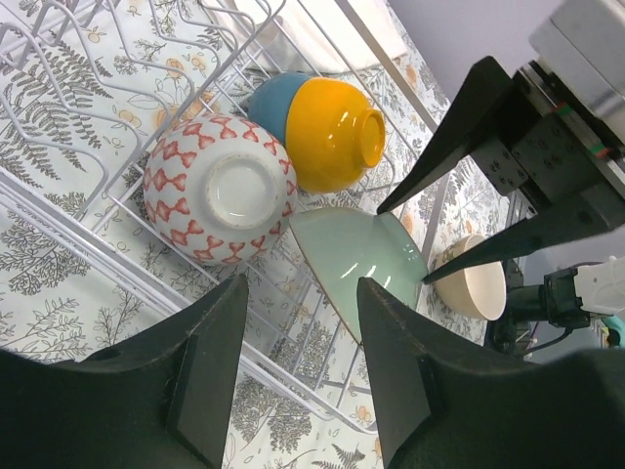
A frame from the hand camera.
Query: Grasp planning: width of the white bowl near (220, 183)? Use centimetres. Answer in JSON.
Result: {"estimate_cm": 10.6}
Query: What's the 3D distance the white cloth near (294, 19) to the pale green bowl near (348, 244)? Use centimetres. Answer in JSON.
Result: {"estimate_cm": 32.6}
